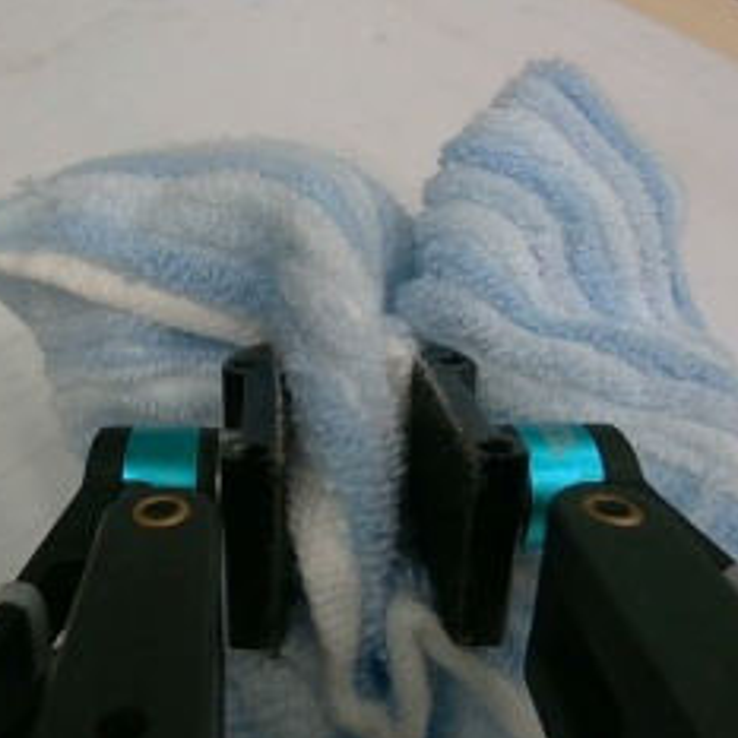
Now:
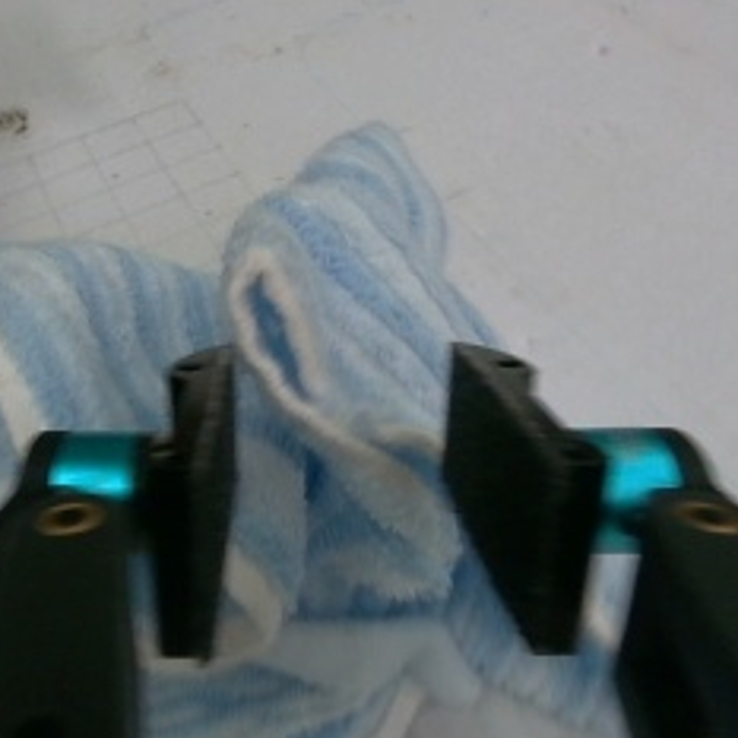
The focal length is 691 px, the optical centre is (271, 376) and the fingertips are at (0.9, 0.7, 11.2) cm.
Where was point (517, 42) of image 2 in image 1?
[293, 33]
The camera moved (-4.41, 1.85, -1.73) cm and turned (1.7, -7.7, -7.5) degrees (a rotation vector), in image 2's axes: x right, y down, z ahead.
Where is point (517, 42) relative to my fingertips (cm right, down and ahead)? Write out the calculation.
Same point in image 1: (293, 33)
Lens distortion: small
Corrected for the turn = (293, 33) rotated by (-1.7, 7.7, 7.5) degrees = (429, 64)
Parallax in x = 429 - 517 = -88 px
Pixels from centre = 429 - 271 = 158 px
Depth = (focal length * move right - pixels from centre * move ahead) / parallax = (691 * (-4.41) - 158 * (-1.73)) / (-88) = (-3047.31 - (-273.34)) / (-88) = -2773.97 / (-88) = 31.5 cm
Right of the camera ≈ 11.4 cm
Down from the camera ≈ -15.4 cm
Offset = (right, down, depth) - fingertips = (11.4, -15.4, 31.5) - (0.9, 0.7, 11.2) = (10.5, -16.1, 20.3) cm
Between the fingers? no
